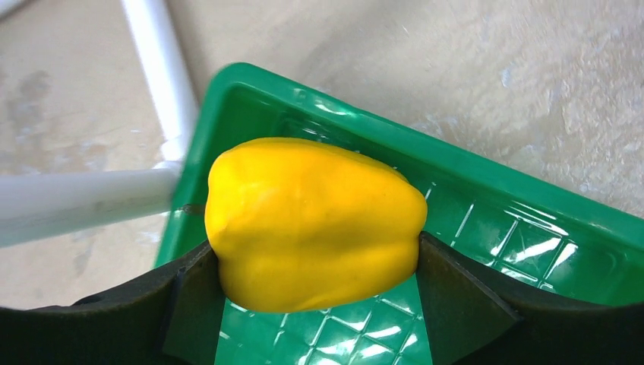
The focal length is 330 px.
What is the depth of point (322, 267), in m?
0.119
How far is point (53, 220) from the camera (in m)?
0.120
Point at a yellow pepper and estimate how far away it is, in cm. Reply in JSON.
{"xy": [316, 213], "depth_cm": 11.1}
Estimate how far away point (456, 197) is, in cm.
19.5
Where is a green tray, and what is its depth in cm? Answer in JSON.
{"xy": [550, 237], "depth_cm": 18.5}
